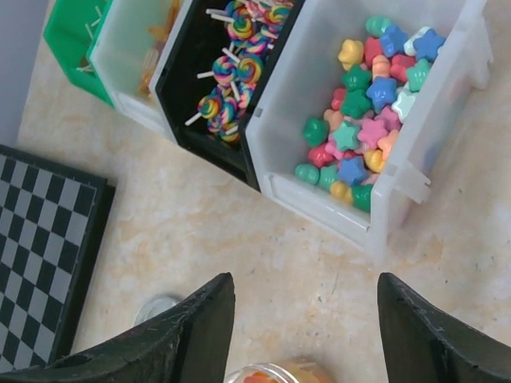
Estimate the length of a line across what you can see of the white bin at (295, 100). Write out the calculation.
True size: about 13.2 cm
Edges: (283, 50), (448, 136)
Apparent size = sqrt((448 - 283)^2 + (136 - 50)^2) = 186 px
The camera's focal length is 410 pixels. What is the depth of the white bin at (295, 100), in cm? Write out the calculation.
Distance from the camera = focal length * true size / apparent size = 410 * 13.2 / 186 = 29.1 cm
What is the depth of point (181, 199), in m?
0.44
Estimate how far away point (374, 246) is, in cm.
27.7
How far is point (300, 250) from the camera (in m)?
0.35
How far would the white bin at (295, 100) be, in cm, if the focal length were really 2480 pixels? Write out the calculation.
Distance from the camera = focal length * true size / apparent size = 2480 * 13.2 / 186 = 176.0 cm
